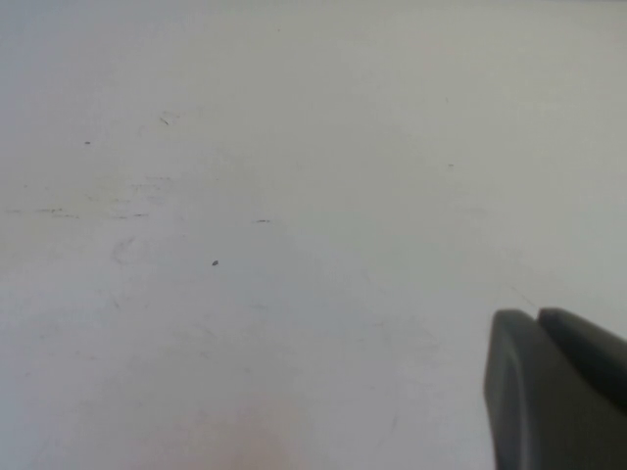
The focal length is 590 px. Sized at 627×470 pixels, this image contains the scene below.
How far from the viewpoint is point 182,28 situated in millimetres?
583

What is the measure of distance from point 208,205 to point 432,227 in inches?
5.80

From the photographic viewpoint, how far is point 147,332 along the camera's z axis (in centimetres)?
31.0

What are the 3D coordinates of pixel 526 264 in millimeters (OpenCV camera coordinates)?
(127, 13, 343)

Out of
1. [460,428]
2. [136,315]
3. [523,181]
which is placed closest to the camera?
[460,428]

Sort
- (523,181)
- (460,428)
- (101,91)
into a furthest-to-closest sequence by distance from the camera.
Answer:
1. (101,91)
2. (523,181)
3. (460,428)

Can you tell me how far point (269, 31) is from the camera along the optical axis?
578 mm

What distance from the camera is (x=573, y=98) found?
48.6 cm

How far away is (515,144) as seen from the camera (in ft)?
1.441

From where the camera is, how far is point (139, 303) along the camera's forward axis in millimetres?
327

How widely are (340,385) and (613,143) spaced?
29.7 cm

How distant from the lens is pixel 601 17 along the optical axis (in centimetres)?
59.1

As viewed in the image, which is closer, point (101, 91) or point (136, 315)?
point (136, 315)

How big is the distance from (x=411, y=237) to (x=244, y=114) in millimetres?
190

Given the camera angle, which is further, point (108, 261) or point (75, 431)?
point (108, 261)

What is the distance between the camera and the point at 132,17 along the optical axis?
60.1cm

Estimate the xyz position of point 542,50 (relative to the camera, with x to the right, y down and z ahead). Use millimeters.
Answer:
(215, -175, 544)

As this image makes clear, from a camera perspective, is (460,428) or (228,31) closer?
(460,428)

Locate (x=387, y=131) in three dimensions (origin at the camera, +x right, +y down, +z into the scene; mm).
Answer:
(63, -85, 457)

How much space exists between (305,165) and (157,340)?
17.7cm

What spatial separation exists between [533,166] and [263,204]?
191 mm

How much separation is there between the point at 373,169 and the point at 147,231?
0.161 meters

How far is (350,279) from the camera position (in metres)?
0.338
